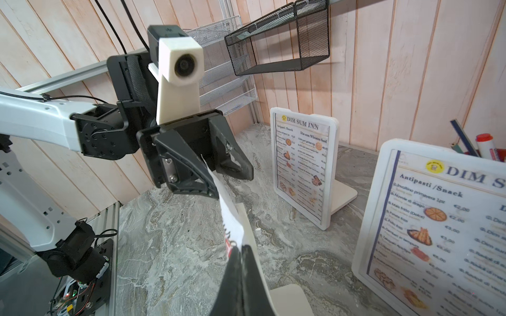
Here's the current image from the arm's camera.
- Does the colourful Special Menu seen at <301, 136> lie left or right of the jaws? Use a full sentence.
- Measured against the claw, the colourful Special Menu seen at <301, 136> lies right.
- The colourful Special Menu seen at <301, 136>: how far in front of the fingers, along the direction the hand points? Report lengths in cm. Use a full sentence.
- Moving straight along its axis, the tool tip reaches the level of the colourful Special Menu seen at <301, 136> after 25.0 cm.
